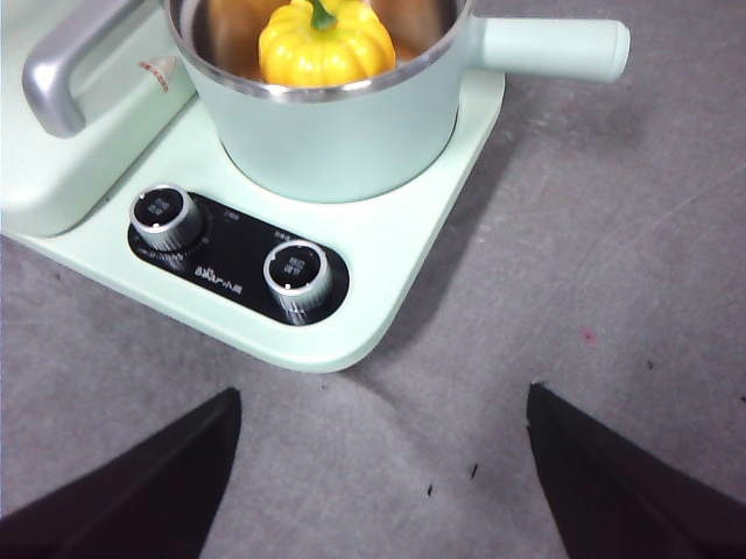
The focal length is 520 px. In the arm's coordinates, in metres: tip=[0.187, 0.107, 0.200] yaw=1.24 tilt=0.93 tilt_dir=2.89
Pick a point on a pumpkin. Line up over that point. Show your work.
Pumpkin: pixel (324, 40)
Where the gripper would land: (416, 514)
Gap right in the image ≈ -0.042 m
Gap up in the image ≈ 0.233 m
Image right, in the arm's axes = (cos(yaw), sin(yaw)) = (cos(1.24), sin(1.24)) = (0.325, 0.946)
Image up, in the arm's axes = (-sin(yaw), cos(yaw)) = (-0.946, 0.325)
Move = gap right · image right + gap up · image up = -0.042 · (0.325, 0.946) + 0.233 · (-0.946, 0.325) = (-0.234, 0.036) m
Target = tip + move = (0.187, 0.107) + (-0.234, 0.036) = (-0.047, 0.143) m
Length of the move = √((-0.234)² + 0.036²) = 0.237 m
Lined up before moving (within 0.02 m)? 0.237 ≥ 0.02, so no
